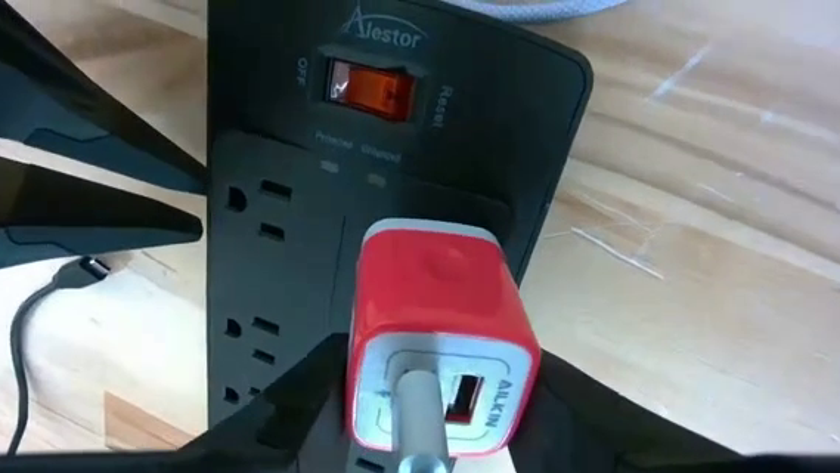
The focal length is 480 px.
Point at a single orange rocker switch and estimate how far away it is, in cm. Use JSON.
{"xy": [377, 89], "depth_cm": 10.7}
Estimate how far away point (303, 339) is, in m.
0.14
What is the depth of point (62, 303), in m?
0.23
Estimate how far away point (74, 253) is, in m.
0.14
